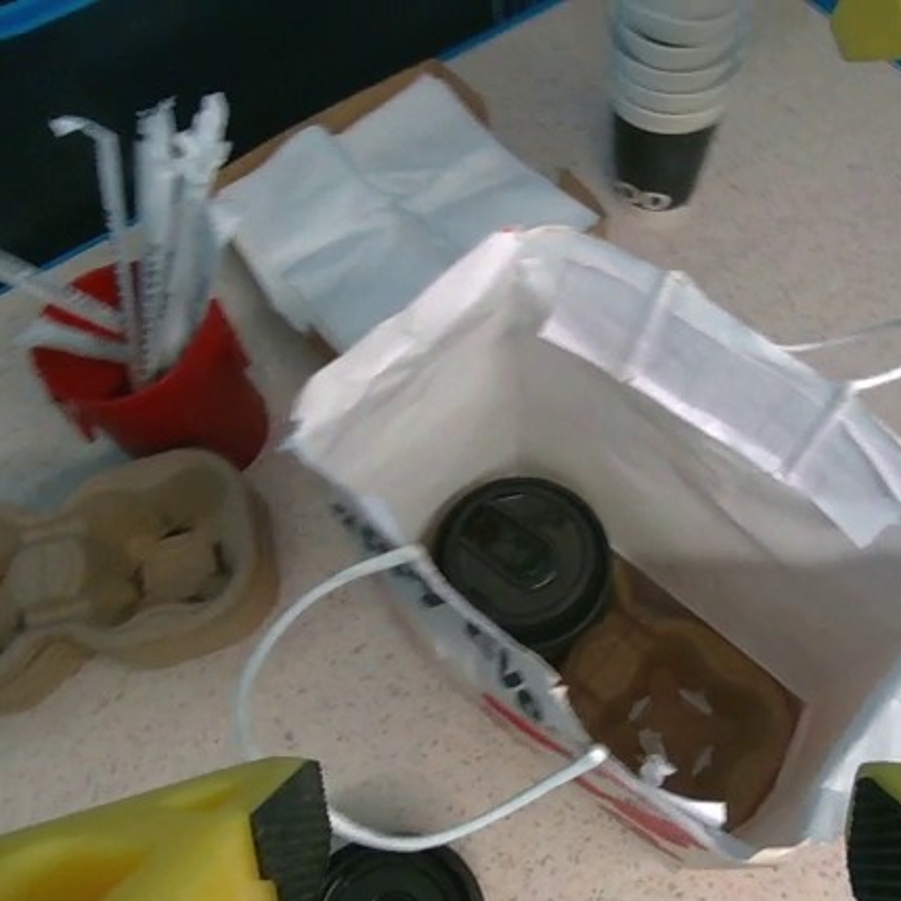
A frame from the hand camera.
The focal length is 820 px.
Tell me the sideways distance I'd have to cover to line up with the black lid at pixel 520,545. Tell me briefly.
=> 3.0 cm left or so.
Please report the distance between the fingertips and the bag at pixel 740,476. Tell me briefly.
=> It measures 24.5 cm.
In gripper-forward terms, how far away is the black lid at pixel 520,545 from the tips? Tell me briefly.
=> About 26.9 cm, forward only.
